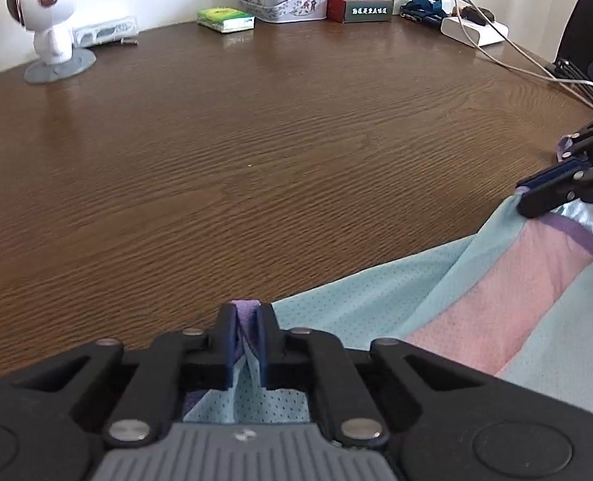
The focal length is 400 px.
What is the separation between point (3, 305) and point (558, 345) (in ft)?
0.917

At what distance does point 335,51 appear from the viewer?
409 millimetres

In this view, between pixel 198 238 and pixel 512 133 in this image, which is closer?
pixel 198 238

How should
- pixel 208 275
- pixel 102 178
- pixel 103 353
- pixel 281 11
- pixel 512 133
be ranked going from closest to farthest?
pixel 103 353 < pixel 208 275 < pixel 102 178 < pixel 512 133 < pixel 281 11

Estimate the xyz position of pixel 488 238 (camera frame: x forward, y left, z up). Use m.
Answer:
(0.216, -0.114, 0.000)

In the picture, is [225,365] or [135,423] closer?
[135,423]

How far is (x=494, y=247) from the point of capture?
0.694ft

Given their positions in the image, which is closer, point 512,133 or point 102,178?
point 102,178

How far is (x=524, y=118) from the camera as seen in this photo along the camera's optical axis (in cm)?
35.7

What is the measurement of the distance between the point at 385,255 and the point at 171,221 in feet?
0.380

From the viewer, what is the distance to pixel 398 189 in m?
0.247

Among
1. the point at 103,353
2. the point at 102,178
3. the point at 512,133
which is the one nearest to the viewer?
the point at 103,353

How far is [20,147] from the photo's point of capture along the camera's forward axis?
243 millimetres

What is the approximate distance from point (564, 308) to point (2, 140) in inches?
16.03

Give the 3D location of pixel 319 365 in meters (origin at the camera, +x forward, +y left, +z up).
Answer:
(0.086, -0.005, -0.028)

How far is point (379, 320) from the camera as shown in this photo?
0.176 m

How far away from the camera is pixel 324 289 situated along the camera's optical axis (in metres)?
0.185

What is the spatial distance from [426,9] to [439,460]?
664 mm

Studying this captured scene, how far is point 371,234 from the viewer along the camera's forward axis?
0.217 m

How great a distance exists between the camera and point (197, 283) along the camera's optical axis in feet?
0.600

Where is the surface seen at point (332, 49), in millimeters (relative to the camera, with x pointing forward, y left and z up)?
(412, -46, 214)

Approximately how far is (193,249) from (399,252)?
0.109 meters

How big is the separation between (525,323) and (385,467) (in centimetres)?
16.1
